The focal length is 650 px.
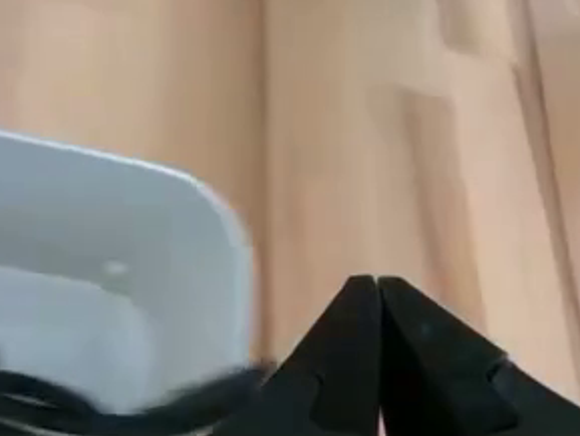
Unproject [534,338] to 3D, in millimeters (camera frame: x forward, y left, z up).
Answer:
(272, -104, -51)

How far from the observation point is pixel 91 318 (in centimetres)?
21.0

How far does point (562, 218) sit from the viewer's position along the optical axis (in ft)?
0.992

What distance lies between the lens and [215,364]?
0.607 feet

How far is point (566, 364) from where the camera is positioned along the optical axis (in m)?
0.273

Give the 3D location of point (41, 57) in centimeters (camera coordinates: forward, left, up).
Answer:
(23.9, 9.0, 5.9)

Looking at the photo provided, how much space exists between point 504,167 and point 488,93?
0.040 metres

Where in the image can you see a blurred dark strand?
(195,398)

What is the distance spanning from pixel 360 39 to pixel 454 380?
0.813 feet

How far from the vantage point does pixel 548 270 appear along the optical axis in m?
0.287

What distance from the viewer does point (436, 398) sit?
0.232ft

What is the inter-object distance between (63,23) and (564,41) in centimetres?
26.0

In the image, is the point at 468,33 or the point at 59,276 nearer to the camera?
the point at 59,276

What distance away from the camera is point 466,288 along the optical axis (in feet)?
0.882

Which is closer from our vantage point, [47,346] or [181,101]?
[47,346]

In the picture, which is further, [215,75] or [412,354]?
[215,75]

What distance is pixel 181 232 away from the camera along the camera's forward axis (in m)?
0.192
